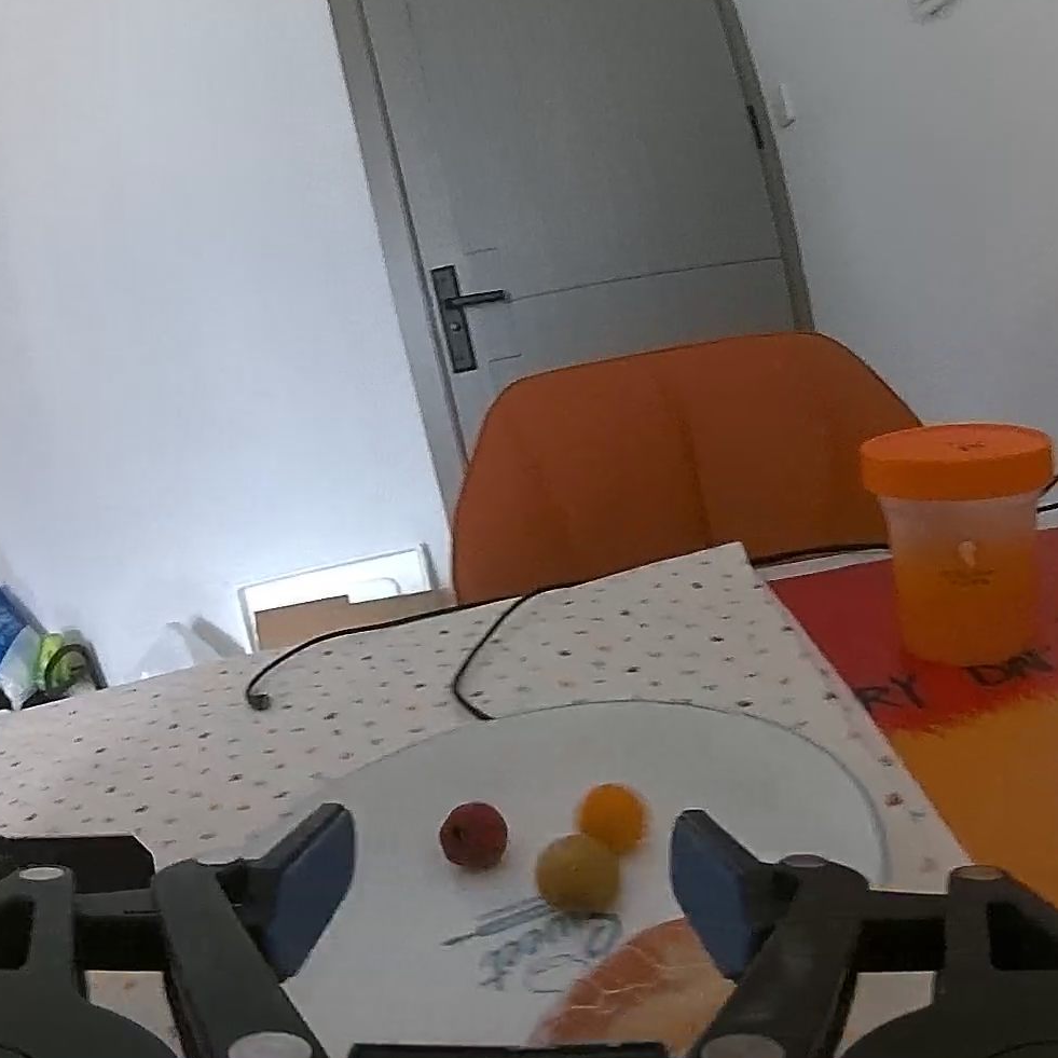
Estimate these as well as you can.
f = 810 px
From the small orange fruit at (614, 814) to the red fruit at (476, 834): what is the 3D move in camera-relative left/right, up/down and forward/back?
Left 1.9 inches, down 0.3 inches, forward 0.3 inches
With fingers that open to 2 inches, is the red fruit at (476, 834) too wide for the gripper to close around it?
No
